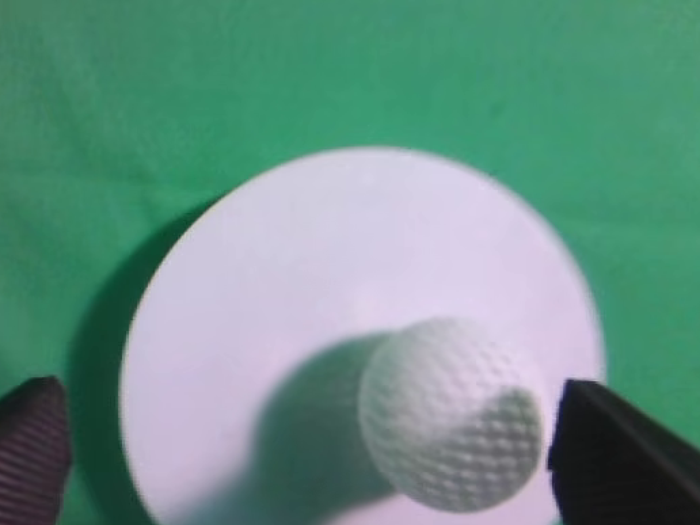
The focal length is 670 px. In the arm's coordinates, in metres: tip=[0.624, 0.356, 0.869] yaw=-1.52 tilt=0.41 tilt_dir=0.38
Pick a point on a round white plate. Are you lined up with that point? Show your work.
Round white plate: pixel (277, 318)
Going straight down, the gripper lands at: (339, 381)
Offset right in the image ≈ -0.016 m
Offset up in the image ≈ 0.016 m
Image right, in the arm's axes = (cos(yaw), sin(yaw)) = (cos(-1.52), sin(-1.52)) = (0.051, -0.999)
Image up, in the arm's axes = (-sin(yaw), cos(yaw)) = (0.999, 0.051)
Move = offset right · image right + offset up · image up = -0.016 · (0.051, -0.999) + 0.016 · (0.999, 0.051) = (0.015, 0.017) m
Goal = tip + move = (0.624, 0.356) + (0.015, 0.017) = (0.639, 0.373) m
Distance to move = √(0.015² + 0.017²) = 0.023 m
Lined up (within 0.02 m)? 0.023 ≥ 0.02, so no
